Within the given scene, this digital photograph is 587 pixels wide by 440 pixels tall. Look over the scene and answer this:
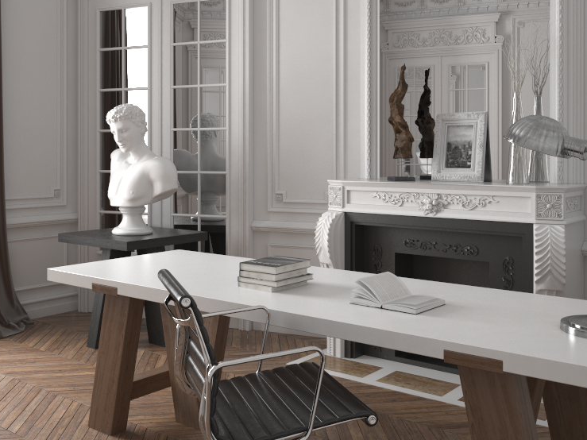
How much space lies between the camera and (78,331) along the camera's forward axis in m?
5.21

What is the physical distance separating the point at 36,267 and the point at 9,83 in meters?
1.47

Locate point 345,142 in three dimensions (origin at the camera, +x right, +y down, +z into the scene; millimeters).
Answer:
(366, -551, 4983)

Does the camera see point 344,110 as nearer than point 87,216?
Yes

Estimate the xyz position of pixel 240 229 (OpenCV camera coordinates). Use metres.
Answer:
(-0.40, 0.07, 5.26)

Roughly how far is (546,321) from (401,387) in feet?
5.75

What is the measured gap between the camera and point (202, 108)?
5.31 metres

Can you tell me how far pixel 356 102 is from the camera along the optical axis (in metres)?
4.93

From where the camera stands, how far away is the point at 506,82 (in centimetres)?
425

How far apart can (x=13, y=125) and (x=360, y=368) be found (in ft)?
10.5

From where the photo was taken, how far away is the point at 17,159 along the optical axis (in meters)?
5.38

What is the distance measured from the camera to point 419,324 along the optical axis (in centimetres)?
239

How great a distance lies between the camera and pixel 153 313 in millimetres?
4880

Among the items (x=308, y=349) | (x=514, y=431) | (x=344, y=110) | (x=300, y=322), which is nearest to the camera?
(x=308, y=349)

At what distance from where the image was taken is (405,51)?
4.63m

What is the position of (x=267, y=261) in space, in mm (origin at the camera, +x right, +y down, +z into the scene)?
(-113, 176, 3018)

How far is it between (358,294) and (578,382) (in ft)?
2.93

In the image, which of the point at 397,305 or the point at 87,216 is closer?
the point at 397,305

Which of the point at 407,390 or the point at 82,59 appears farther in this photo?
the point at 82,59

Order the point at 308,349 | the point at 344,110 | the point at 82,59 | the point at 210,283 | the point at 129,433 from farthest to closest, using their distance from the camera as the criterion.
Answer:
the point at 82,59 > the point at 344,110 > the point at 129,433 > the point at 210,283 > the point at 308,349

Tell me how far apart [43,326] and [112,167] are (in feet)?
4.50

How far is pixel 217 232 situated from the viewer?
535 cm

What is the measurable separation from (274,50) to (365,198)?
1.42 m
